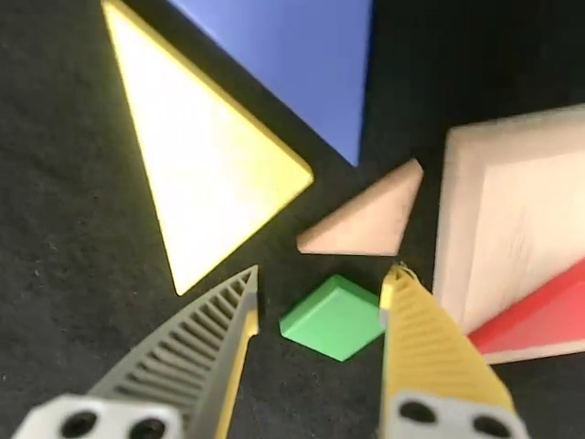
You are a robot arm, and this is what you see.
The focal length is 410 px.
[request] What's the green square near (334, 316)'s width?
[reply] 37 millimeters
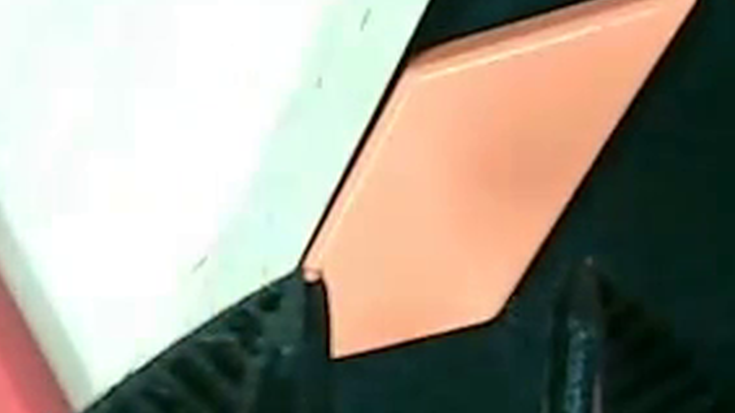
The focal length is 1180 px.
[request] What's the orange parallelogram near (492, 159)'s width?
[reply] 26 millimeters
